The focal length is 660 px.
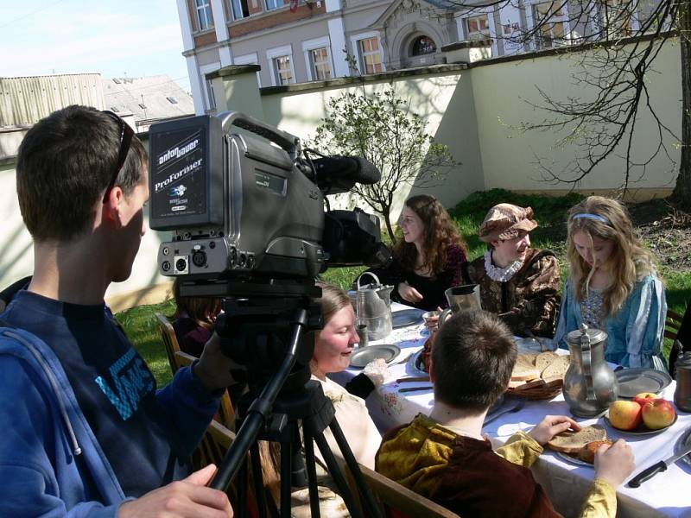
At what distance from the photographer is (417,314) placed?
371 cm

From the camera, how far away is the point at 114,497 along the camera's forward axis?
1071mm

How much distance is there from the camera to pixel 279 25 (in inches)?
961

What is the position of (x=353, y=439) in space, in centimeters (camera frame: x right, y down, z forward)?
(3, 60, 219)

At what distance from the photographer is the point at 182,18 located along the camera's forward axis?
2745 cm

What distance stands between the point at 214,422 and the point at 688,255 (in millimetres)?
5384

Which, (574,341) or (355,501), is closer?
(355,501)

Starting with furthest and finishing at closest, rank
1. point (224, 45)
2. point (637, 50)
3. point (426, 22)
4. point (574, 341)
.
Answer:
point (224, 45) → point (426, 22) → point (637, 50) → point (574, 341)

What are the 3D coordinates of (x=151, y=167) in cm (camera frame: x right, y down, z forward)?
(-32, -15, 110)

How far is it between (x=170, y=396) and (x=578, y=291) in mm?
2307

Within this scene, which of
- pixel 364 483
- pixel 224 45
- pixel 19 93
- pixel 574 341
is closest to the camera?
pixel 364 483

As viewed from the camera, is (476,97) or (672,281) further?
(476,97)

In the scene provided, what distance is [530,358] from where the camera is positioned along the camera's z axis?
2.63 meters

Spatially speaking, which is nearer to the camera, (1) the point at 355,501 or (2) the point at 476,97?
(1) the point at 355,501

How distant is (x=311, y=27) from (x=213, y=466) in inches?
941

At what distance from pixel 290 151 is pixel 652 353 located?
2283mm

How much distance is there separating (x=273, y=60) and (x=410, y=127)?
17.7 metres

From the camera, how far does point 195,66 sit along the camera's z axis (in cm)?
2789

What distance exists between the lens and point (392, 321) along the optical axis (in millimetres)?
3635

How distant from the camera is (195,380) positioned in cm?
141

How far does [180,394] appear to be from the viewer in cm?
139

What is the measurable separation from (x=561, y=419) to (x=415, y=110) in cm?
826

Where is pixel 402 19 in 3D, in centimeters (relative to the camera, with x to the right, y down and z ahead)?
(182, -761, 2083)
